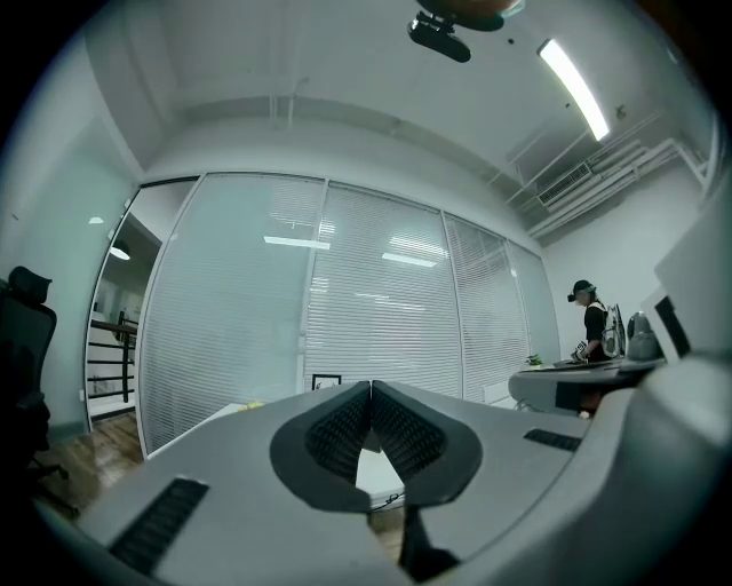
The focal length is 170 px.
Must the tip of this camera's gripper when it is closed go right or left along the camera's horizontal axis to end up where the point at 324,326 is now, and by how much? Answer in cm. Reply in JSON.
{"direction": "left", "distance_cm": 26.1}

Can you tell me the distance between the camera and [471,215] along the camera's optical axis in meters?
1.74

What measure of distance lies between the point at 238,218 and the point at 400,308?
4.371 ft

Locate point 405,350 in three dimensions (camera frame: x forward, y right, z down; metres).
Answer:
(1.071, 0.243, 0.367)

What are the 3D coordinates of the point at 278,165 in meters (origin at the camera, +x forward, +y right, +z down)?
(1.229, -0.796, -1.151)

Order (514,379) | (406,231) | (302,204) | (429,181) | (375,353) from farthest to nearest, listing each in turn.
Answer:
(429,181) > (406,231) > (302,204) > (375,353) > (514,379)

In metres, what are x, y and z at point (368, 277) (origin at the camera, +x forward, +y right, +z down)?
(1.154, 0.007, -0.111)

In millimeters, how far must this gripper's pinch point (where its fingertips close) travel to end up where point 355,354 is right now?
924

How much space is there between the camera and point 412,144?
190.3 centimetres

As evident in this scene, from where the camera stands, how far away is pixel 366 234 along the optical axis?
1.26 meters

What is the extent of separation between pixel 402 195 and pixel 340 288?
109.6cm

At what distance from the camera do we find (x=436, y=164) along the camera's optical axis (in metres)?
1.90

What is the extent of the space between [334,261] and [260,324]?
59.9cm

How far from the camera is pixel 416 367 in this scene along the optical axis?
105.7 centimetres

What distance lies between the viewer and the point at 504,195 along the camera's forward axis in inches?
90.23

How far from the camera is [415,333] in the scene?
1.13 metres

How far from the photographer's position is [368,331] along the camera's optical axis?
1.04 metres

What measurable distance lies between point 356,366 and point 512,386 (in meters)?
0.92

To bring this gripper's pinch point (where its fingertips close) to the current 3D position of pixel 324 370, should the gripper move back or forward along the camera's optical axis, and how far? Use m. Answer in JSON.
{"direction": "forward", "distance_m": 0.794}

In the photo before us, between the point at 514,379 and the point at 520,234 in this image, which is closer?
the point at 514,379

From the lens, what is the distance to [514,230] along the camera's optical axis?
201.5 centimetres

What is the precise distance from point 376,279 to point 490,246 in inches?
59.25

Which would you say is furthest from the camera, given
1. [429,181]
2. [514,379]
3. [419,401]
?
[429,181]

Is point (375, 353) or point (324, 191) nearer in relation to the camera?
point (375, 353)

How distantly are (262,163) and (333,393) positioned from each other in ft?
6.26

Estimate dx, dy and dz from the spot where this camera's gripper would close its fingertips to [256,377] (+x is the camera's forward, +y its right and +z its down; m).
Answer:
(0.679, -0.610, 0.398)

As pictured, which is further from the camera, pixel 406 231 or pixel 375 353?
pixel 406 231
